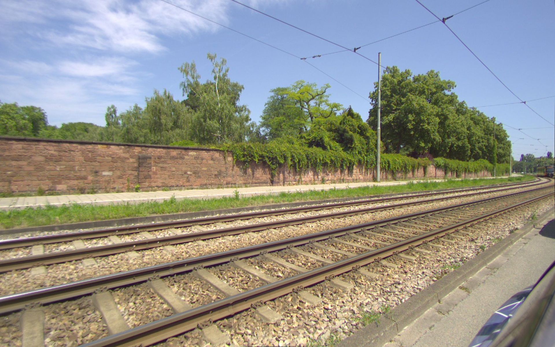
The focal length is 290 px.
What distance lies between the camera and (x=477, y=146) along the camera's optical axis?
209 feet

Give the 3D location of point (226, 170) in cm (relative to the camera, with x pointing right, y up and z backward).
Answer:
(-265, -3, -1596)

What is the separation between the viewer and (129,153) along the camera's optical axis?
12756 mm

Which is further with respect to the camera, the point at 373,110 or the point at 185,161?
the point at 373,110

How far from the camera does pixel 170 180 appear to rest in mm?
13918

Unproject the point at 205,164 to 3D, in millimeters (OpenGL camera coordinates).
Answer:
(-3605, 283, -15122)

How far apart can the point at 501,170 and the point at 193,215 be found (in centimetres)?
8366

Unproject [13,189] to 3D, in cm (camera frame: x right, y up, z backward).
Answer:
(-932, -68, -1029)

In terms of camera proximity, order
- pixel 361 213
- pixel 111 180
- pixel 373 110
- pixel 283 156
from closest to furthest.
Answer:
pixel 361 213, pixel 111 180, pixel 283 156, pixel 373 110

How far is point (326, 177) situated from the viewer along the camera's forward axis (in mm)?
21687

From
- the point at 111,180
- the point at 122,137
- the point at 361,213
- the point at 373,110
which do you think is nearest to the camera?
the point at 361,213

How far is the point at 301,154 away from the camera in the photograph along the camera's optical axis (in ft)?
63.5

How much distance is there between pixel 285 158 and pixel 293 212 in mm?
8525

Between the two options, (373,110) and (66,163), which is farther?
(373,110)

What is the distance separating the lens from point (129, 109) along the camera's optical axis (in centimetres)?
5796

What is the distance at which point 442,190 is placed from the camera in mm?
20155

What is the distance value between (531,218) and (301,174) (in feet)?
41.2

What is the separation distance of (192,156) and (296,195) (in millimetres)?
5967

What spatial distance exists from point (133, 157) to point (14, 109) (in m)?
64.5

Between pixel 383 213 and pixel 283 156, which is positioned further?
pixel 283 156

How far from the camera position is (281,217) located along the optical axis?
29.5 ft

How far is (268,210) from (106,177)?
7352 millimetres

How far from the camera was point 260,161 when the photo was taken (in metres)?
17.4
